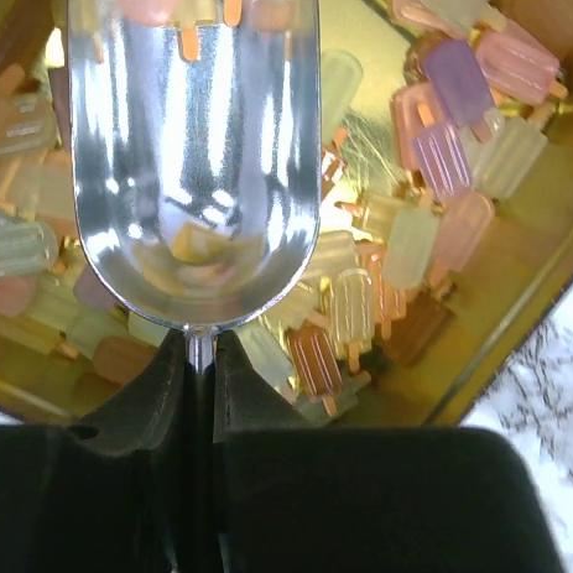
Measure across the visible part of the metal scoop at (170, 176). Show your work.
Actual size ≈ 6.0 cm
Opposite edges: (73, 176), (319, 176)
Apparent size = 319 - 73 = 246 px
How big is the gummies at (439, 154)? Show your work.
Actual size ≈ 2.7 cm
Opposite edges: (429, 125), (455, 197)
Apparent size = √((455 - 429)² + (197 - 125)²) = 77 px
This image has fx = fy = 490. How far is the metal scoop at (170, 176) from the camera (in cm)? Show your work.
Distance from the camera = focal length × actual size / apparent size = 490 × 6.0 / 246 = 12.0 cm
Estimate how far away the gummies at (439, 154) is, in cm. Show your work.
Distance from the camera = focal length × actual size / apparent size = 490 × 2.7 / 77 = 17.2 cm
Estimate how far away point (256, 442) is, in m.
0.034
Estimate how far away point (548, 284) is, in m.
0.136
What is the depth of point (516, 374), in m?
0.209
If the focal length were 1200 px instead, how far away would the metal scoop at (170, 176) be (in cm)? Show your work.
Distance from the camera = focal length × actual size / apparent size = 1200 × 6.0 / 246 = 29.3 cm
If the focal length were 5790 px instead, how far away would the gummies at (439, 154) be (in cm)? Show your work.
Distance from the camera = focal length × actual size / apparent size = 5790 × 2.7 / 77 = 203.0 cm
